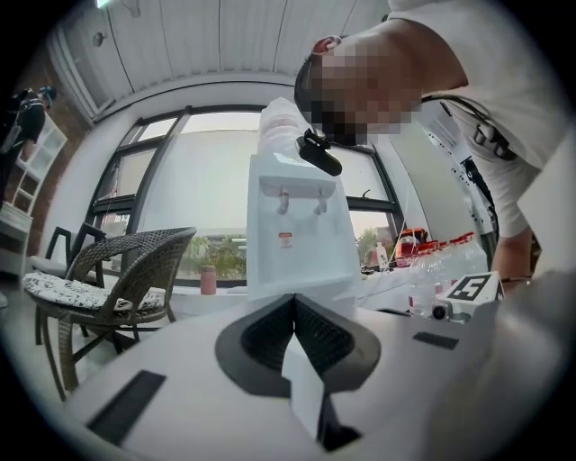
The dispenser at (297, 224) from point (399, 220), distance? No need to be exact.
148 centimeters
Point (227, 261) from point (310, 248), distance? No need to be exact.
75 centimeters
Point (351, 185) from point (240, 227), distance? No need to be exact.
113 centimeters
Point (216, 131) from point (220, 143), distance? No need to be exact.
24 centimeters
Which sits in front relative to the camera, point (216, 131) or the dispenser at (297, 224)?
The dispenser at (297, 224)
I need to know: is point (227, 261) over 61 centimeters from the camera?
Yes
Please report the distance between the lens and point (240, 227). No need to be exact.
99 centimeters
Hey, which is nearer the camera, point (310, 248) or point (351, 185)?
Point (310, 248)
